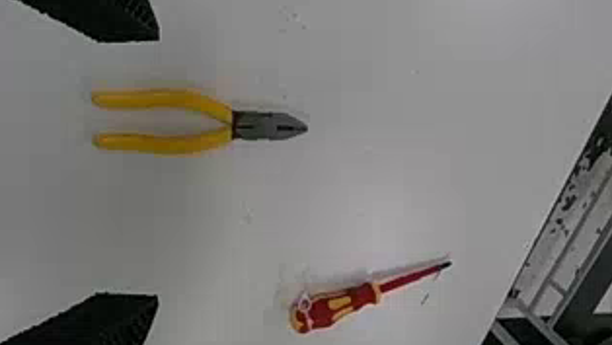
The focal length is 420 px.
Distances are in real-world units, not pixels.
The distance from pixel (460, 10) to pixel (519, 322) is 208.4 cm.
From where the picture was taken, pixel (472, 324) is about 57.2 cm away.
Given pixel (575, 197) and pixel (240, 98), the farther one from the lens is pixel (575, 197).
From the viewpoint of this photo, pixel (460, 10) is 35.8 cm away.
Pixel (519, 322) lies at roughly 202.1 cm from the camera.
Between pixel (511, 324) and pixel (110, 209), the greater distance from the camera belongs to pixel (511, 324).
